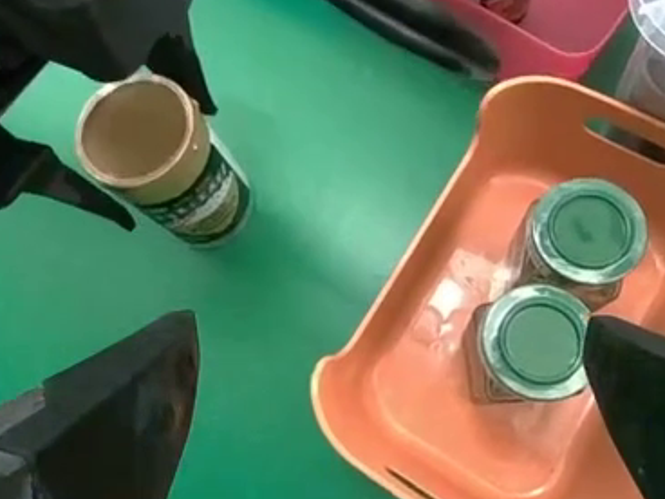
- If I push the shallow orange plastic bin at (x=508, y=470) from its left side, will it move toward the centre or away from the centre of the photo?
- away from the centre
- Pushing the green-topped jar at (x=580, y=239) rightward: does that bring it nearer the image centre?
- no
